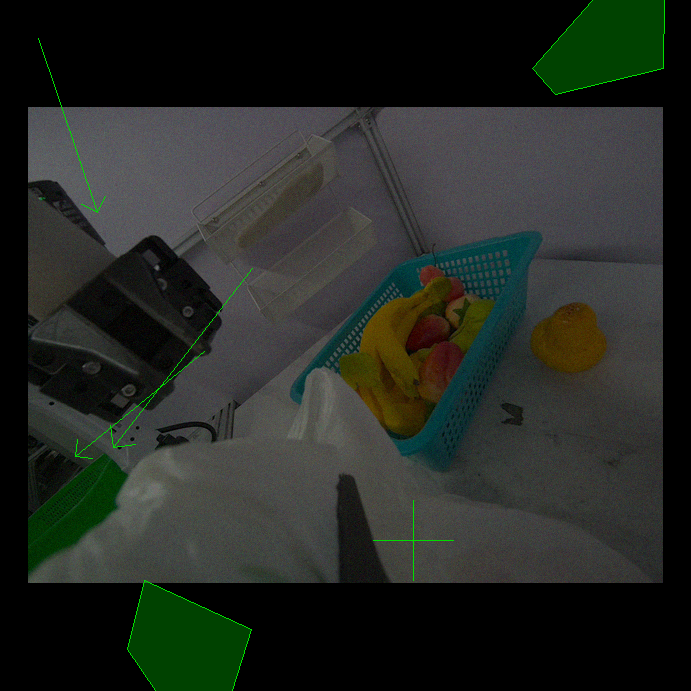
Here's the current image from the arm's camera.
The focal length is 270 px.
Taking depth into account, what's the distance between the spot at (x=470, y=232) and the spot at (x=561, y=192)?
It comes to 0.215m.
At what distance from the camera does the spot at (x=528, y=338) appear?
Its depth is about 0.385m.
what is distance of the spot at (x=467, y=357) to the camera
0.277m.
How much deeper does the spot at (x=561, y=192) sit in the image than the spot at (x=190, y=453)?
0.350m behind.
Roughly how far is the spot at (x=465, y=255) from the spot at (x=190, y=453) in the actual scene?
My estimate is 0.481m.
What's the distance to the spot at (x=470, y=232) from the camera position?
It's 0.631m away.
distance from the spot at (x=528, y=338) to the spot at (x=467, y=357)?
Roughly 0.171m.
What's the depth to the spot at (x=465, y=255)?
Maybe 0.452m.
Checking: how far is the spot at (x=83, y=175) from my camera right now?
That's 0.527m.
